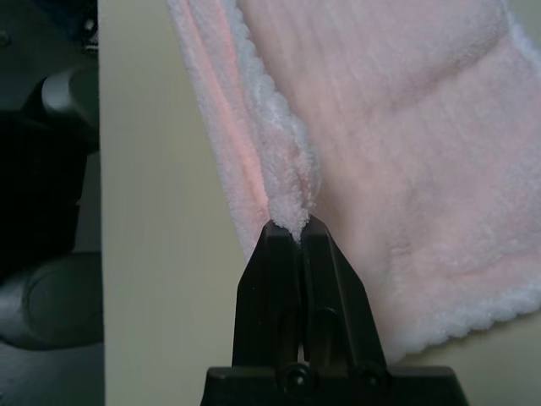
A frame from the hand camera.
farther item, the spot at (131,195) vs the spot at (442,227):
the spot at (131,195)
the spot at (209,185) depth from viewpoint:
0.21 metres
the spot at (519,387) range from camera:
0.15 metres
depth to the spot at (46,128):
0.40 metres
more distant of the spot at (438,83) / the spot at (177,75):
the spot at (177,75)
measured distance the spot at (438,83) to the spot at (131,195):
0.20 metres
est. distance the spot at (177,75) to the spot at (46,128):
0.27 metres
